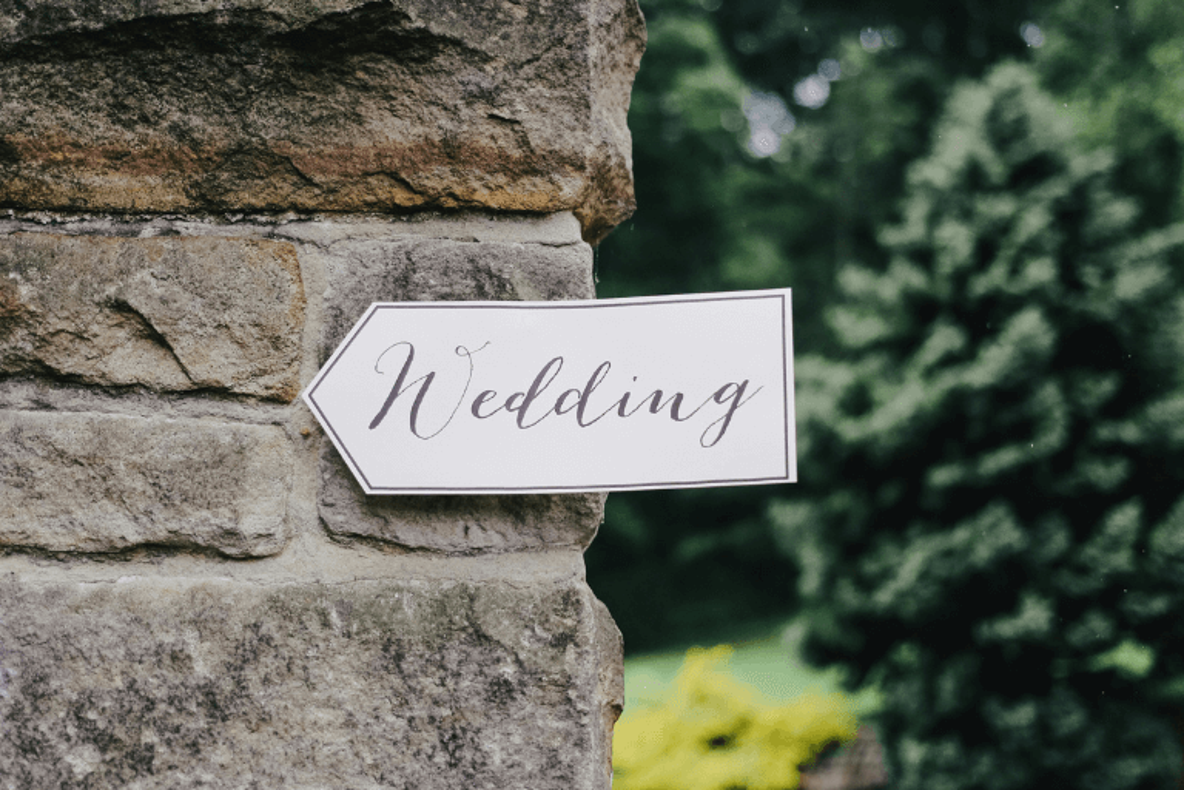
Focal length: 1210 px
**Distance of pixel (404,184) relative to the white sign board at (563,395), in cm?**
16.5

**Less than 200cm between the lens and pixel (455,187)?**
yes

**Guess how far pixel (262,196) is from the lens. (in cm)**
74.3

